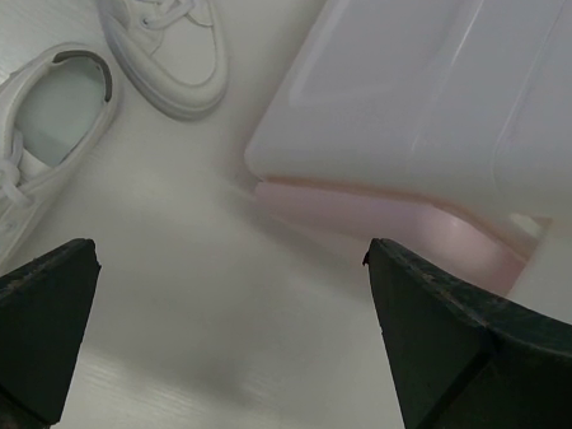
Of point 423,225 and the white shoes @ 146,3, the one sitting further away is the white shoes @ 146,3.
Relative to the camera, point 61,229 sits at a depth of 375 mm.
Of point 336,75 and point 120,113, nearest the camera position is point 336,75.
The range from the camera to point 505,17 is 193 mm.
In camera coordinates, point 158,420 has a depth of 429 mm.
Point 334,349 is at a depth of 508 mm.
